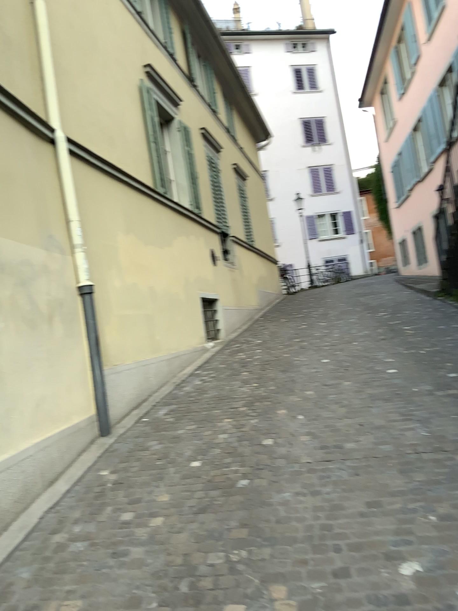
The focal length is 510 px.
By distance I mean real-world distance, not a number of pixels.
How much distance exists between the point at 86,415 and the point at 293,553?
8.37ft

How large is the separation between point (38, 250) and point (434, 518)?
132 inches

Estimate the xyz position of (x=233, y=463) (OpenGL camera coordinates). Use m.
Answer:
(0.03, -1.15, -3.66)

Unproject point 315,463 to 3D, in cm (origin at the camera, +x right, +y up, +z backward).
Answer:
(58, -109, -349)

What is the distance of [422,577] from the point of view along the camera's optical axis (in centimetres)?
218

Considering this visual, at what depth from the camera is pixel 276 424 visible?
436 cm

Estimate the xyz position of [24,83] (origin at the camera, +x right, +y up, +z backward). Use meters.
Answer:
(-1.80, 1.93, -4.45)

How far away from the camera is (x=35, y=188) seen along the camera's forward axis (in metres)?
4.25

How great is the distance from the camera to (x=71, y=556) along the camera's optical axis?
2.71 meters

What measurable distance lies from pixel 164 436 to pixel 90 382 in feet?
2.92

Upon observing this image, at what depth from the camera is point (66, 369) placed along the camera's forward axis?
4.26 metres

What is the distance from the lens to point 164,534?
9.16 ft

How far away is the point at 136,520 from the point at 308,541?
105 cm

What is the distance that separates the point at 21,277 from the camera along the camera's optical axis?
12.3ft

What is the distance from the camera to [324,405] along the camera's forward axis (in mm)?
4699

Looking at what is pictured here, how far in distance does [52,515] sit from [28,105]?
3.38m

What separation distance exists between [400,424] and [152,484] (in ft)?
6.42

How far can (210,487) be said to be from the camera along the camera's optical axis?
3316 millimetres
